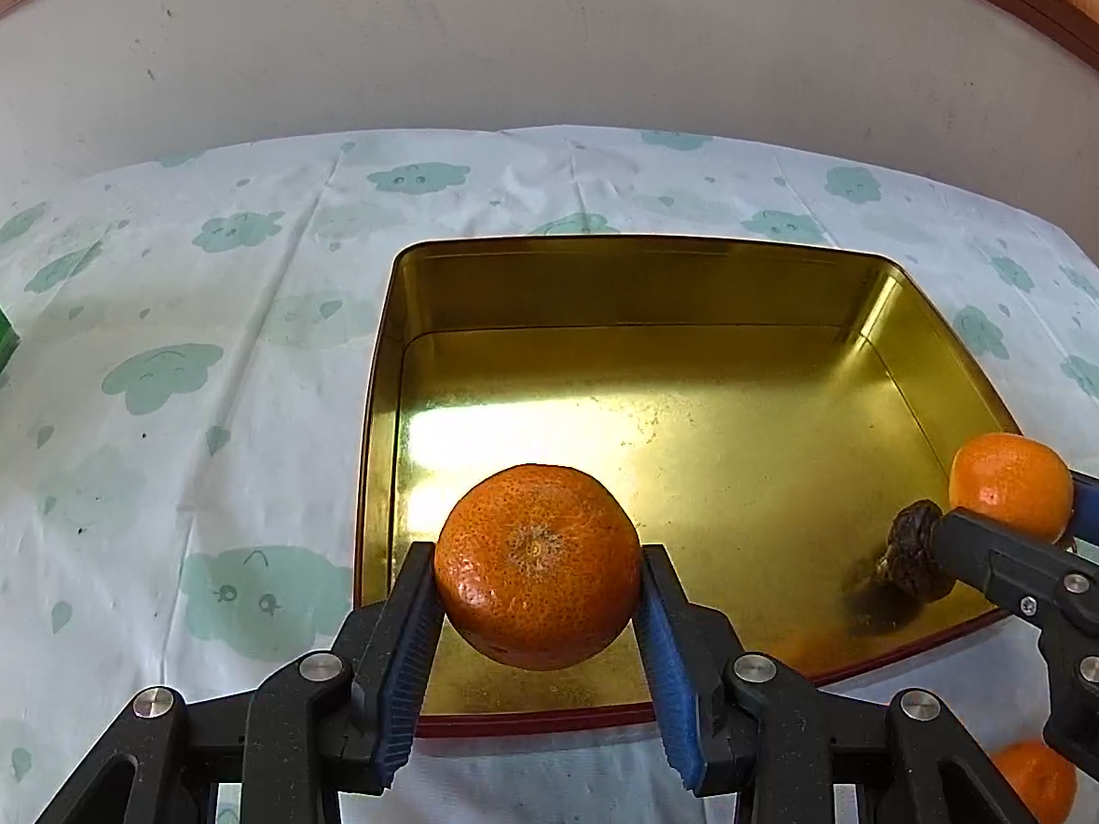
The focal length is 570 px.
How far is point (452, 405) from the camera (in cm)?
22.9
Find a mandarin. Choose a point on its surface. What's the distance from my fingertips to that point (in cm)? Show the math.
Where the fingertips would meet: pixel (535, 558), depth ≈ 13.1 cm
Mandarin: pixel (534, 554), depth ≈ 10.0 cm
Forward = object depth - fingertip depth = 10.0 - 13.1 = -3.1 cm
Right of the fingertips ≈ 0.0 cm
Down from the fingertips ≈ -0.9 cm
Straight-line distance = sqrt(forward^2 + right^2 + down^2) = sqrt((-3.1)^2 + 0.0^2 + (-0.9)^2) = 3.2 cm
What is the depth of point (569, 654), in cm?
10.0
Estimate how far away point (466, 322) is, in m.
0.243
